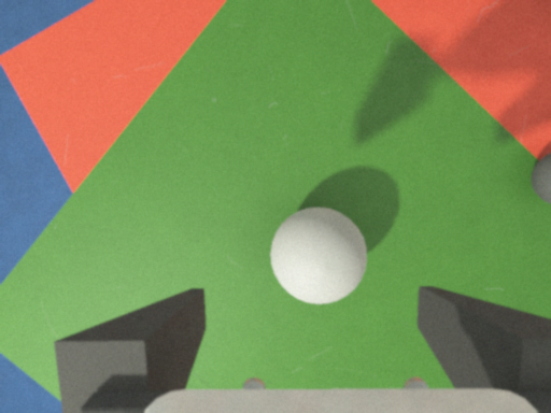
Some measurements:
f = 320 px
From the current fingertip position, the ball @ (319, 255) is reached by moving 0 inches right, 0 inches up and 2 inches forward.
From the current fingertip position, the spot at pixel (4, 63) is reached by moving 9 inches left, 5 inches up and 5 inches forward.
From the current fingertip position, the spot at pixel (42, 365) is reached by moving 8 inches left, 4 inches down and 5 inches forward.
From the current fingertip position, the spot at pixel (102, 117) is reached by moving 6 inches left, 4 inches up and 5 inches forward.
